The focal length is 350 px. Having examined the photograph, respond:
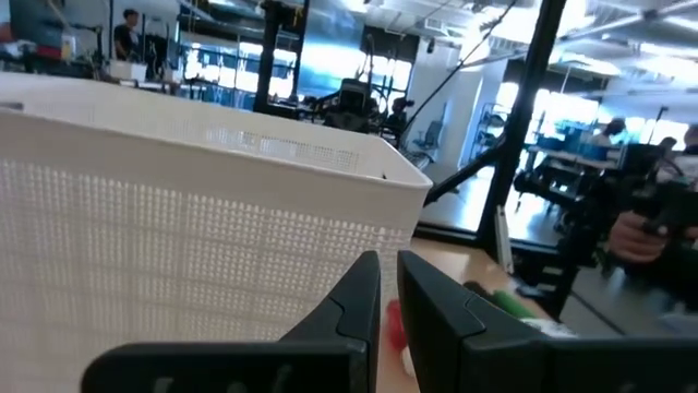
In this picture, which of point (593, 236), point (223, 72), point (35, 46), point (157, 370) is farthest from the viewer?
point (223, 72)

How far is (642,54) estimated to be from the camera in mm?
4457

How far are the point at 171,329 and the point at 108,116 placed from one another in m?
0.344

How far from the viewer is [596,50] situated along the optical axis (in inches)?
185.28

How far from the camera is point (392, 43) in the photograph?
5176 mm

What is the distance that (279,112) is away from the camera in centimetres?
130.0

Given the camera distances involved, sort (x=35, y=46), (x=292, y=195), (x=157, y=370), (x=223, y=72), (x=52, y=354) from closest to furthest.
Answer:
1. (x=157, y=370)
2. (x=292, y=195)
3. (x=52, y=354)
4. (x=35, y=46)
5. (x=223, y=72)

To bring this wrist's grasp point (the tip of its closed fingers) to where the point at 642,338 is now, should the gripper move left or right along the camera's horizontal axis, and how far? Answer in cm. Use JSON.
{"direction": "right", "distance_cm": 2.0}

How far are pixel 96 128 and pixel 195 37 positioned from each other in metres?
5.602

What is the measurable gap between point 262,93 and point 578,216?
1082mm

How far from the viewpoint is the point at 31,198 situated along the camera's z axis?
0.583 ft

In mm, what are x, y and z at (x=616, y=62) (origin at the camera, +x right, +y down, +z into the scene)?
(3522, -1834, 4648)

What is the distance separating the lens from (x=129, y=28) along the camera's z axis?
176.47 inches

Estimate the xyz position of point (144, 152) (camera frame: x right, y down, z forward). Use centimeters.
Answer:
(-10.0, -2.3, 17.0)

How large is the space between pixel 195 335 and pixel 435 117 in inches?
213.72

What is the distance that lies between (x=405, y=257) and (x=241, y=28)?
5.683 meters

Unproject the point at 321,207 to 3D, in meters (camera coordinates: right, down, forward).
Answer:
(-0.016, 0.004, 0.181)

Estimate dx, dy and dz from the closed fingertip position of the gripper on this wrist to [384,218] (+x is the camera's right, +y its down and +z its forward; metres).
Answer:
(0.007, -0.010, 0.074)

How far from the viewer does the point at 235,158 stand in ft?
0.561

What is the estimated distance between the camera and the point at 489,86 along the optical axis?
16.494 ft

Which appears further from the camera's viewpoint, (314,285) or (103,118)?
(103,118)

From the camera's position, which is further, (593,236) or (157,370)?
(593,236)

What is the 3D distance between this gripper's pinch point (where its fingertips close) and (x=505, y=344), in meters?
0.059

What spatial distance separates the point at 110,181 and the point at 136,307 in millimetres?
74

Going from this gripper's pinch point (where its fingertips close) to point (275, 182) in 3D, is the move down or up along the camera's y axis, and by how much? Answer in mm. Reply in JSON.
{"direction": "up", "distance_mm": 28}

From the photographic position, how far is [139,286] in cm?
19.5

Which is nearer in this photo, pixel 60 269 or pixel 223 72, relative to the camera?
pixel 60 269
